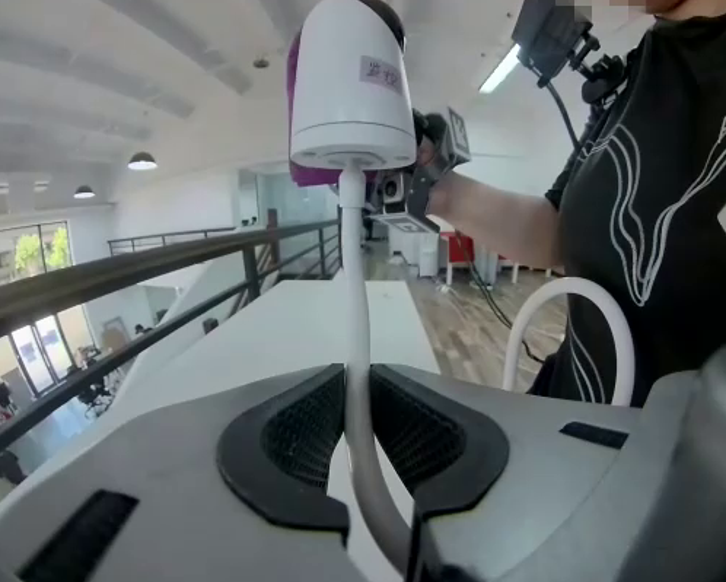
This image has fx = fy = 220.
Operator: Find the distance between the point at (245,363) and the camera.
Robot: 0.50 metres
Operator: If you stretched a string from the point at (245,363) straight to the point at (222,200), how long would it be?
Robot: 5.22 metres
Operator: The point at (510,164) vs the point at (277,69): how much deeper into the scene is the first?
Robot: 0.83 metres
